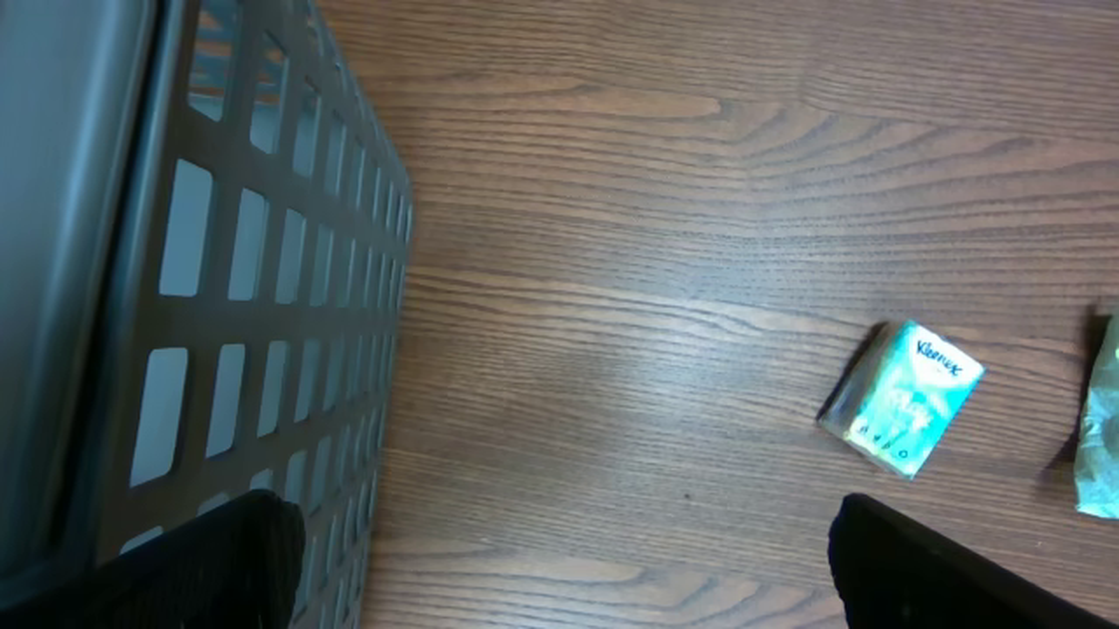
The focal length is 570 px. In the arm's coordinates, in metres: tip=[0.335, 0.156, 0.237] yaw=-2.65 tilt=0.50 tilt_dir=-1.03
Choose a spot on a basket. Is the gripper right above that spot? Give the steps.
Basket: at (280, 297)
Going straight down, the gripper lands at: (571, 392)
Offset right in the image ~ -0.076 m
Offset up in the image ~ 0.041 m
Image right, in the arm's axes = (cos(yaw), sin(yaw)) = (cos(-2.65), sin(-2.65)) = (-0.882, -0.472)
Image up, in the arm's axes = (-sin(yaw), cos(yaw)) = (0.472, -0.882)
Move = offset right * image right + offset up * image up = -0.076 * (-0.882, -0.472) + 0.041 * (0.472, -0.882) = (0.086, 0.000) m
Goal = tip + move = (0.335, 0.156) + (0.086, 0.000) = (0.421, 0.156) m
Length of the move = sqrt(0.086**2 + 0.000**2) = 0.086 m
Lined up (within 0.02 m)? 0.086 >= 0.02, so no
